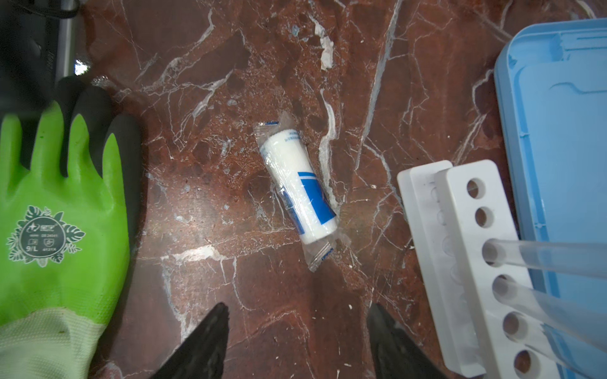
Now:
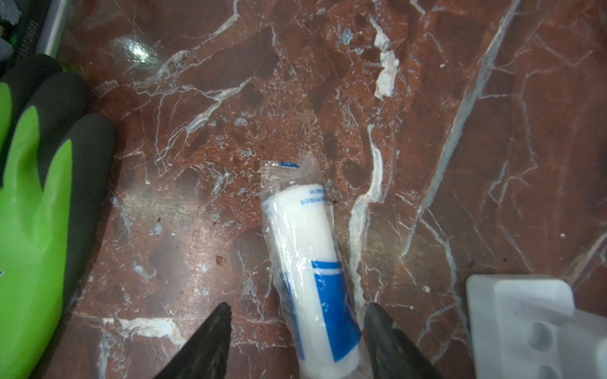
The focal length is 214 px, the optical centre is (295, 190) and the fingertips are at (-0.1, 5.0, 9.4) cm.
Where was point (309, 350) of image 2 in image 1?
[305, 225]
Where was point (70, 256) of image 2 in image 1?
[129, 216]
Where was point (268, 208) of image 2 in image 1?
[265, 150]
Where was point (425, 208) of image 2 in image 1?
[365, 136]
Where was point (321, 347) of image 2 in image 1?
[312, 222]
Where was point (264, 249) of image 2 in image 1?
[265, 185]
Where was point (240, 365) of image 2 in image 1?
[264, 262]
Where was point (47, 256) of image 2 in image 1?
[114, 217]
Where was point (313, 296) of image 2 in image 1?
[302, 192]
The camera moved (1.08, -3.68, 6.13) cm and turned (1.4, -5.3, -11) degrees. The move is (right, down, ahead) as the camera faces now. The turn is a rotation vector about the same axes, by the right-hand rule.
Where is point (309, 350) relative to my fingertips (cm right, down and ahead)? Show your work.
In image 1: (305, 225)
Lens distortion: small
Corrected for the turn = (305, 225) rotated by (-1.4, 5.3, 11) degrees = (317, 234)
Parallax in y = 234 - 350 = -116 px
Pixels from centre = 234 - 190 = 44 px
Depth = (focal length * move down - pixels from centre * move ahead) / parallax = (214 * (-3.68) - 44 * 6.13) / (-116) = (-787.52 - 269.72) / (-116) = -1057.24 / (-116) = 9.1 cm
Right of the camera ≈ 0.6 cm
Down from the camera ≈ 6.4 cm
From the fingertips = (right, down, depth) - fingertips = (0.6, 6.4, 9.1) - (-0.1, 5.0, 9.4) = (0.7, 1.4, -0.3) cm
Would the fingertips close on that exact spot? maybe
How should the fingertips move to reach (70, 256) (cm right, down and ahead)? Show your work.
In image 1: (129, 216)
Lens distortion: small
Corrected for the turn = (129, 216) rotated by (-1.4, 5.3, 11) degrees = (156, 191)
Parallax in x = 156 - 70 = 86 px
Pixels from centre = 156 - 295 = -139 px
Depth = (focal length * move right - pixels from centre * move ahead) / parallax = (214 * 1.08 - (-139) * 6.13) / 86 = (231.12 - (-852.07)) / 86 = 1083.19 / 86 = 12.6 cm
Right of the camera ≈ -13.3 cm
Down from the camera ≈ 3.6 cm
From the fingertips = (right, down, depth) - fingertips = (-13.3, 3.6, 12.6) - (-0.1, 5.0, 9.4) = (-13.2, -1.4, 3.2) cm
Would the fingertips close on that exact spot? no
